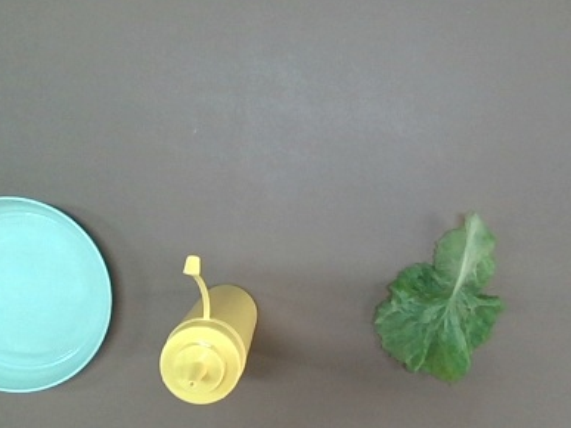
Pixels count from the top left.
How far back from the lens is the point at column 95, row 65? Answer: 58.4 cm or so.
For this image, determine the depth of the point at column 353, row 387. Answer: Maybe 58.7 cm.
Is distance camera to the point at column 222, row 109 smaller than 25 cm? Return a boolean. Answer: false
